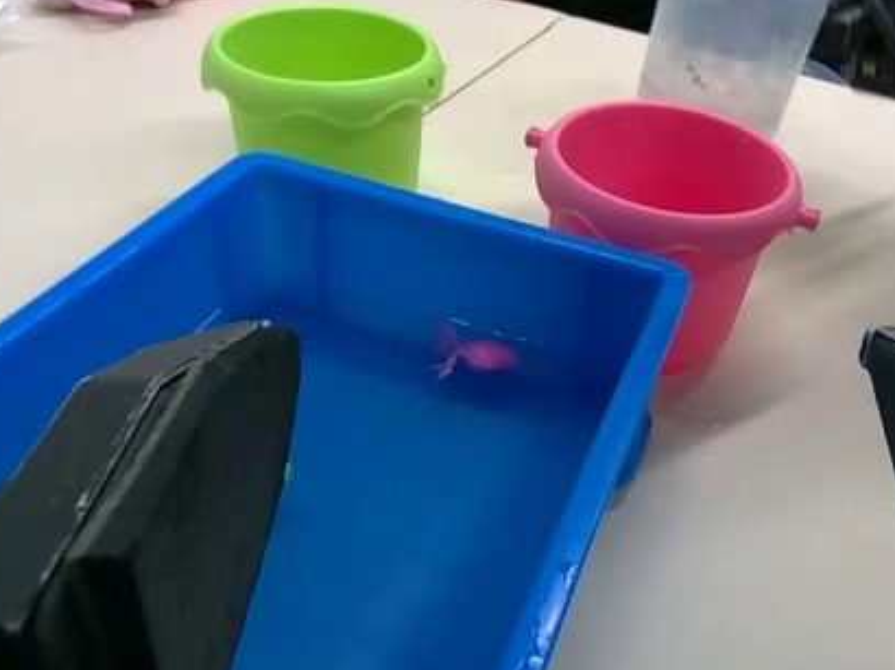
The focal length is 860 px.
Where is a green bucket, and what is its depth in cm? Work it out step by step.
Pixel: (326, 86)
Edge pixels: (204, 59), (424, 107)
Apparent span = √((424 - 204)² + (107 - 59)²) = 225 px
True span ≈ 10.3 cm
Distance from the camera = focal length · true span / apparent span = 860 · 10.3 / 225 = 39.4 cm
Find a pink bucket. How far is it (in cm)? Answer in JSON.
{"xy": [660, 153], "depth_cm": 43.5}
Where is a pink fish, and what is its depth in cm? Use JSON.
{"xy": [485, 354], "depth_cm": 35.6}
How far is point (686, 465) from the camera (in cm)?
35.1
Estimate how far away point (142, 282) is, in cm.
31.0
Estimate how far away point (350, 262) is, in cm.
36.5
